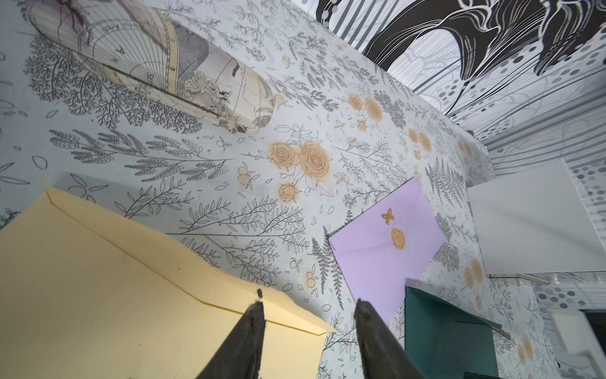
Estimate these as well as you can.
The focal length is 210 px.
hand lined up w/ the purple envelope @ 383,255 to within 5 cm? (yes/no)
No.
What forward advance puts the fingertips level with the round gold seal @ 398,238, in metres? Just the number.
0.168
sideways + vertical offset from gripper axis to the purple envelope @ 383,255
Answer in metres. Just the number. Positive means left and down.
(-0.094, 0.096)
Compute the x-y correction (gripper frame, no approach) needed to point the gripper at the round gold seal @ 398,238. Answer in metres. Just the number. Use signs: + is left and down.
(-0.124, 0.097)
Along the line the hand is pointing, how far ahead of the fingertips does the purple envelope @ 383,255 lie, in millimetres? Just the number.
136
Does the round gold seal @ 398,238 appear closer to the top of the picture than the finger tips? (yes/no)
Yes.
